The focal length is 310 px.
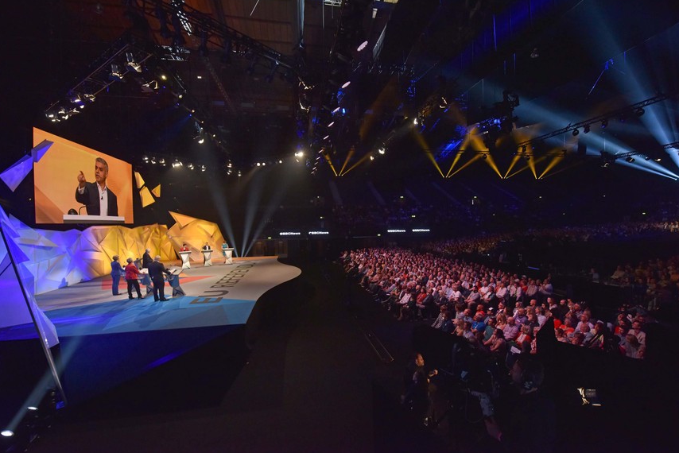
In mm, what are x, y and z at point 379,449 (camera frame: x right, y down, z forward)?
(275, 1525, 2110)

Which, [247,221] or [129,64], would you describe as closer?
[129,64]

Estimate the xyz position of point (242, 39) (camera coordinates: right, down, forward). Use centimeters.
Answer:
(-215, -415, 679)

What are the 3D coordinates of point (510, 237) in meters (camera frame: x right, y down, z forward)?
(10.21, 0.64, 18.25)

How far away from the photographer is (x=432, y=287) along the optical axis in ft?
28.2

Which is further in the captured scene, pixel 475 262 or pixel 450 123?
pixel 450 123

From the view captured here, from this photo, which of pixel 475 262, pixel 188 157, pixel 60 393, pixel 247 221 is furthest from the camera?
pixel 247 221

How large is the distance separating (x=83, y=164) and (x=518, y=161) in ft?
85.0

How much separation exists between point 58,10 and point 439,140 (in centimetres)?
1679

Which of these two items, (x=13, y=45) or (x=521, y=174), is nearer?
(x=13, y=45)

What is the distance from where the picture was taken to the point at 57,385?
4299 millimetres

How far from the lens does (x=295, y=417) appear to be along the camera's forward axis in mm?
4185

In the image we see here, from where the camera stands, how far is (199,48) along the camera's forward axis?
21.0ft

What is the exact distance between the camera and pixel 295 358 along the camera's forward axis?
234 inches

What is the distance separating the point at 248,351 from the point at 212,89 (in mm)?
10132

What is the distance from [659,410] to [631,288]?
16.8 feet

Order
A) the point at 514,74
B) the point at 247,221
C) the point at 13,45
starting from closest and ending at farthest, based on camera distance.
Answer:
the point at 13,45 < the point at 514,74 < the point at 247,221

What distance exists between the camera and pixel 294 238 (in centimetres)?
1935

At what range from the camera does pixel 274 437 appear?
150 inches

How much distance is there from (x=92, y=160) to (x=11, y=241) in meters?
8.32

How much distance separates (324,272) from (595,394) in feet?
37.9

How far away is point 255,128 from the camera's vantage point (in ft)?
50.6

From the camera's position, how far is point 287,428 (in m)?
3.97
